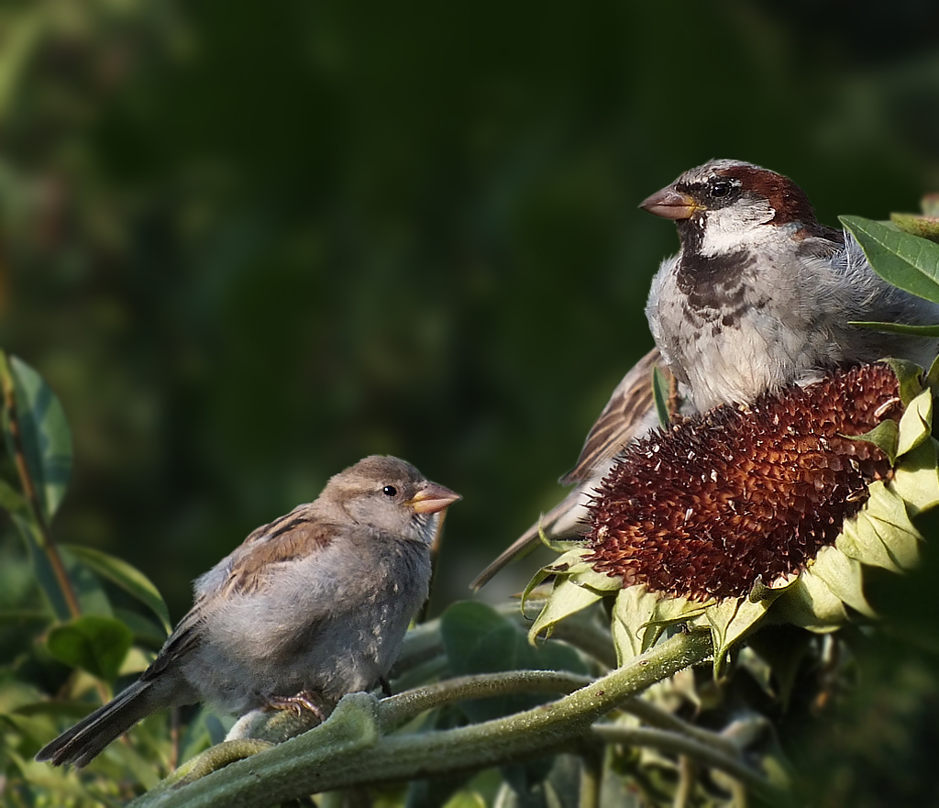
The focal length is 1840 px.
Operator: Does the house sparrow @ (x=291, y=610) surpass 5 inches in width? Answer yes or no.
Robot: no
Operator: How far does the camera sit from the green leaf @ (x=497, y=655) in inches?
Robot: 19.8 inches
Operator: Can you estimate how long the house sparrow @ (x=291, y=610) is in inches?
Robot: 5.7 inches
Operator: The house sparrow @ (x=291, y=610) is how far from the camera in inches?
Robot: 22.0 inches
